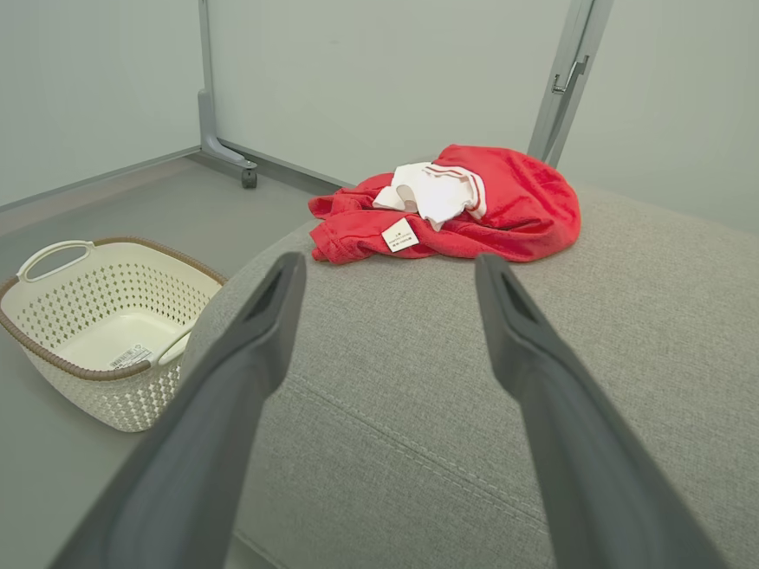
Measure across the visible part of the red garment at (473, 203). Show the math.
Physical size ≈ 27.6 cm
Edge pixels: (308, 205), (578, 203)
Size in the image = √((578 - 308)² + (205 - 203)²) = 270 px
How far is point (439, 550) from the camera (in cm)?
24.6
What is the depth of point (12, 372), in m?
0.612
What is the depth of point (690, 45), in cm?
65.5
